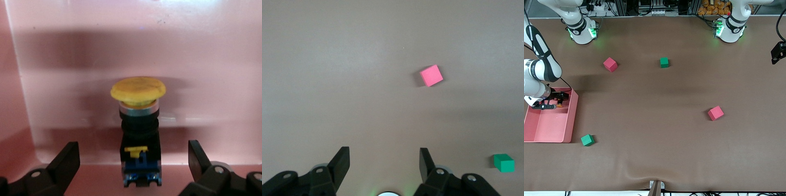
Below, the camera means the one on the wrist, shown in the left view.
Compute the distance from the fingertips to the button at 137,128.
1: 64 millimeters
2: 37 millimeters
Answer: 2
